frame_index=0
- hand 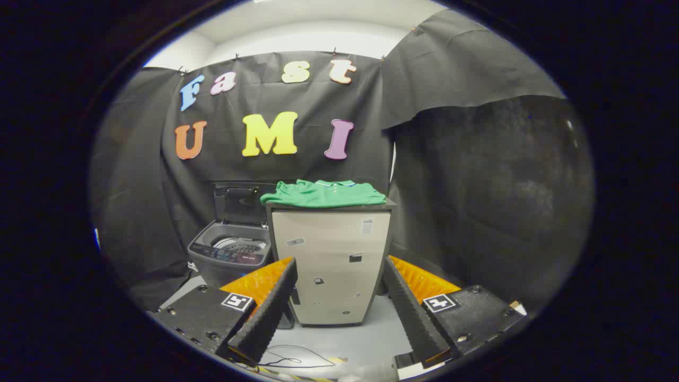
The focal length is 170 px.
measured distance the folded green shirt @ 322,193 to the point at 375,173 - 60 cm
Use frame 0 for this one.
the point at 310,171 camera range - 106 cm
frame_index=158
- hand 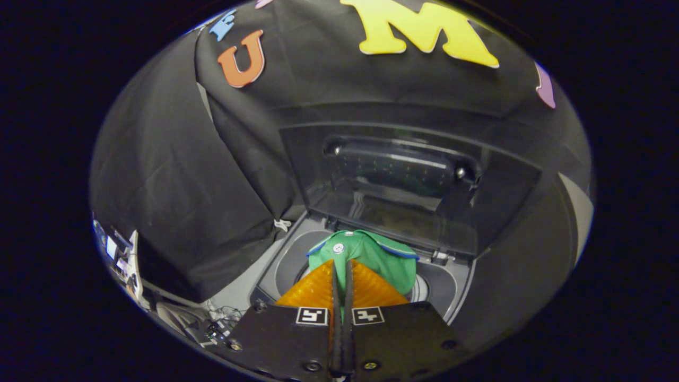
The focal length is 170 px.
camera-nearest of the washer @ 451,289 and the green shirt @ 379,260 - The green shirt
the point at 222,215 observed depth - 84 cm
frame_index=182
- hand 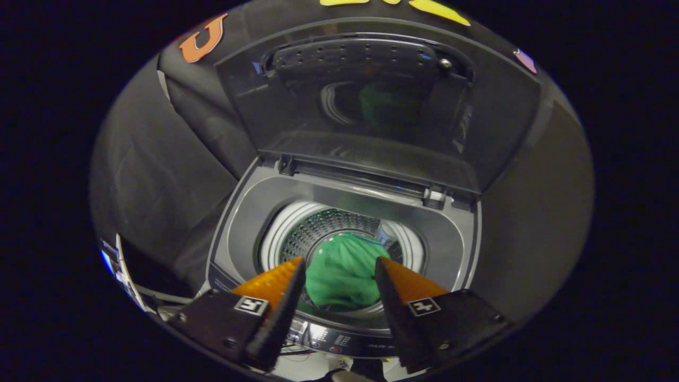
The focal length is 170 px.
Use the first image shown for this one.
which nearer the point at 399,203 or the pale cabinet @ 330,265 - The pale cabinet @ 330,265
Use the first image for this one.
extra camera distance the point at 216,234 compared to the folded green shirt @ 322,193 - 11 cm
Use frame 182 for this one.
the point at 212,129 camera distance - 57 cm
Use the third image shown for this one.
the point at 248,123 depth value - 21 cm
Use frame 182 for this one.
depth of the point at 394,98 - 13 cm
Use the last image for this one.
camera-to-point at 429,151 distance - 17 cm
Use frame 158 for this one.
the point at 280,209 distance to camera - 107 cm
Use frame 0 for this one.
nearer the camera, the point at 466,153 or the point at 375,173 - The point at 466,153
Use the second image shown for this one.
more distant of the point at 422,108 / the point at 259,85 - The point at 259,85
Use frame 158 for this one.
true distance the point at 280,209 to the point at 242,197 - 28 cm
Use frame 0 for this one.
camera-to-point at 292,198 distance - 49 cm
